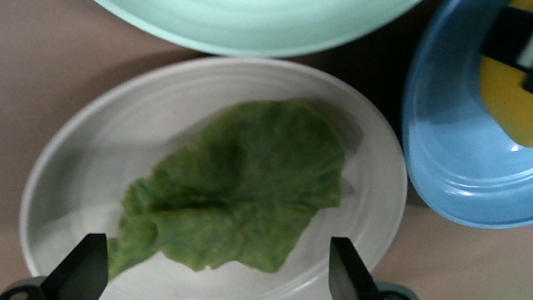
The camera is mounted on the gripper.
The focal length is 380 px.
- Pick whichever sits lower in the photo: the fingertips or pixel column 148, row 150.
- the fingertips
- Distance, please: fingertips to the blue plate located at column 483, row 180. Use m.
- ~0.181 meters
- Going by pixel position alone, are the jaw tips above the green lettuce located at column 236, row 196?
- no
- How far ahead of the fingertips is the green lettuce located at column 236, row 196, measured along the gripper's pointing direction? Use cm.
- ~3.7 centimeters
